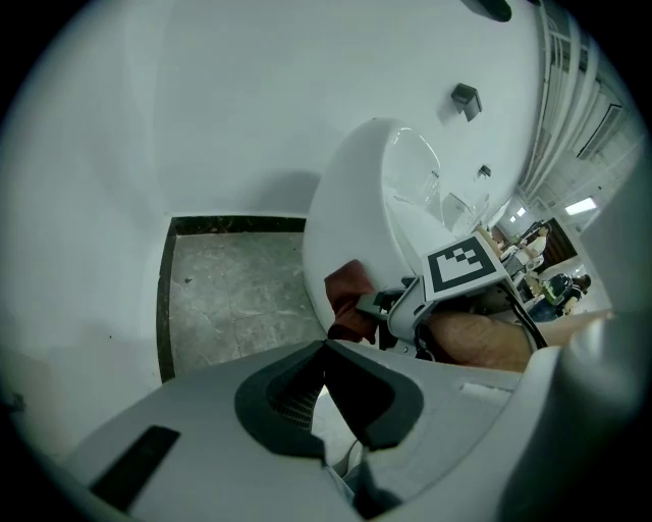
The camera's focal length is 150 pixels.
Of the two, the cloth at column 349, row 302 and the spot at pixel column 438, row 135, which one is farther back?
The spot at pixel column 438, row 135 sits farther back.

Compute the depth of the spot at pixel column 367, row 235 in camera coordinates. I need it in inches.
Maybe 10.9in.

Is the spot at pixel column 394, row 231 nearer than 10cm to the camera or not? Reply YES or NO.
NO

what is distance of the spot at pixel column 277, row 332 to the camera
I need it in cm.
It's 46.4cm away.

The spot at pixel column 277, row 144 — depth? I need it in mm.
438mm.

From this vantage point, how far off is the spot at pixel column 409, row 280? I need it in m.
I'd say 0.141m.

